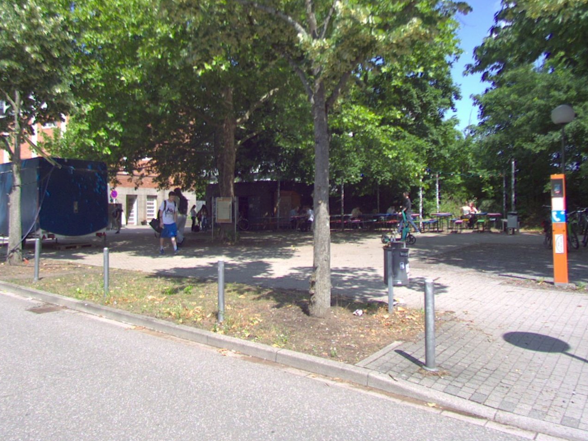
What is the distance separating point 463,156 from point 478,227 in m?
10.4

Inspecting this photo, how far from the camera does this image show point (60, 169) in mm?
14458

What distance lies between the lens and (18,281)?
29.0 feet

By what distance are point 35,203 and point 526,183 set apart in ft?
76.9

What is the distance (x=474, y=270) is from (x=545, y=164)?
22.4 m

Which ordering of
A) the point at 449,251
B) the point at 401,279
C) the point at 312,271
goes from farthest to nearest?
the point at 449,251
the point at 312,271
the point at 401,279

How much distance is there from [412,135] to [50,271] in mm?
19429

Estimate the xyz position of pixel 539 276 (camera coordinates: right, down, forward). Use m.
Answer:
(4.16, 0.93, 8.43)

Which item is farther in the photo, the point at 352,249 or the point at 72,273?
the point at 352,249

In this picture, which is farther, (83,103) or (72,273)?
(83,103)

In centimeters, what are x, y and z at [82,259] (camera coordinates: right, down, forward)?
(-568, 102, 1198)

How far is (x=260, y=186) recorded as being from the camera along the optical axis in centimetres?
2972

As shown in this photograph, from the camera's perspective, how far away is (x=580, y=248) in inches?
526

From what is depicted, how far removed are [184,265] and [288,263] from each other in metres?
2.41

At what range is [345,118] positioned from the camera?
14756 millimetres

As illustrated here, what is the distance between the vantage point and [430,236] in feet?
59.9

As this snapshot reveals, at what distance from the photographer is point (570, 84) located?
21759mm

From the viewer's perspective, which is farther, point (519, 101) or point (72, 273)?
point (519, 101)

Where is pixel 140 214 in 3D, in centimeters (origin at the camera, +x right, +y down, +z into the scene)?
(-1273, -49, 3722)

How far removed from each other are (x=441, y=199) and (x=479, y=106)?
8680 mm

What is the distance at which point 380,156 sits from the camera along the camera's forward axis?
19573 mm

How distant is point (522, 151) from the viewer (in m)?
25.5

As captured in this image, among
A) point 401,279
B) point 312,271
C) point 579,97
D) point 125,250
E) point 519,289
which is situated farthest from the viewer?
point 579,97
